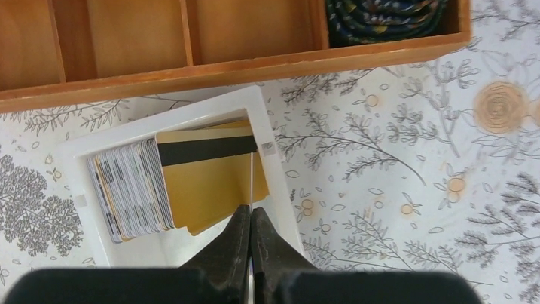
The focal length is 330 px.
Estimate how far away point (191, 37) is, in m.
0.207
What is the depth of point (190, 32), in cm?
20.9
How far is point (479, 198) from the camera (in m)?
0.253
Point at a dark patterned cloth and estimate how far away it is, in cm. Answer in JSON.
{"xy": [377, 15], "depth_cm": 19.0}
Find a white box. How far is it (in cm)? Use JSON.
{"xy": [164, 249], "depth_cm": 26.6}
